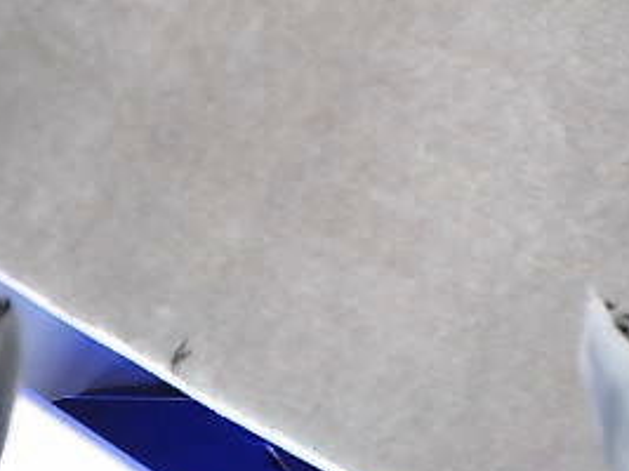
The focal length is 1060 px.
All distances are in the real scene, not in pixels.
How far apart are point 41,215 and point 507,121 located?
16.2 centimetres

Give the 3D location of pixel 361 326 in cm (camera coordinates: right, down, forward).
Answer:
(1.5, 2.8, 33.6)

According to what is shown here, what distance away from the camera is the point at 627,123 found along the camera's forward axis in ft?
1.090

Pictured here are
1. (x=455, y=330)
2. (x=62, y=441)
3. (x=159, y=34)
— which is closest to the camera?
(x=455, y=330)

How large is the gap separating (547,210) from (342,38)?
92mm

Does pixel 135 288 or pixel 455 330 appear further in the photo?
pixel 135 288

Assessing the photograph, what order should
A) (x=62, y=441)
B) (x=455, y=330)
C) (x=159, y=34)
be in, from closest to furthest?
(x=455, y=330) < (x=62, y=441) < (x=159, y=34)

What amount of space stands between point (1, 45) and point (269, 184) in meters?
0.121

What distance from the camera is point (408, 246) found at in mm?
339

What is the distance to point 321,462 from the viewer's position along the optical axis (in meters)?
0.328

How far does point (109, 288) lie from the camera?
357 millimetres

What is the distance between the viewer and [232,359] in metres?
0.342

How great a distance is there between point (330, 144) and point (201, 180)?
0.151 ft

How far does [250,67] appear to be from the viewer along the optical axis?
0.367 meters

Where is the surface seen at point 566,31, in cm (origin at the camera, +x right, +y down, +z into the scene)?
(8.3, -6.7, 34.4)

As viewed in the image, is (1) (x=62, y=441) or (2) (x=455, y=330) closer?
(2) (x=455, y=330)

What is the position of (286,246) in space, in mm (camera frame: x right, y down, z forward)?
(-9, 3, 348)

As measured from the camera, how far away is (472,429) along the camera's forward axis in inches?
12.62

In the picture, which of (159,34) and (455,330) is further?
(159,34)

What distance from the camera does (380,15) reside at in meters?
0.361

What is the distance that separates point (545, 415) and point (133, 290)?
0.137 m

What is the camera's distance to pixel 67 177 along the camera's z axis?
371 mm

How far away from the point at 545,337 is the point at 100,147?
0.164 metres
